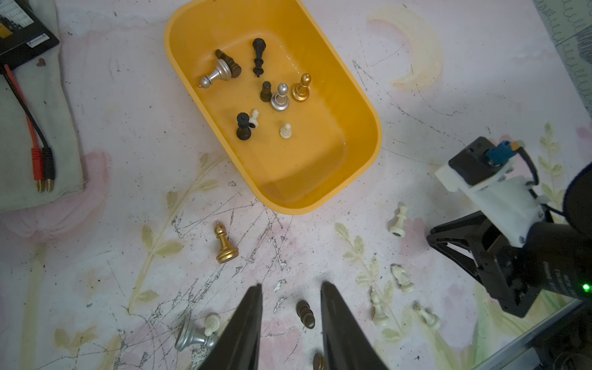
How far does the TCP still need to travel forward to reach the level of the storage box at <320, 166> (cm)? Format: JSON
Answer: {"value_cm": 19.7}
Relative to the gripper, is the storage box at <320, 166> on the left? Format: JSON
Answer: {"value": false}
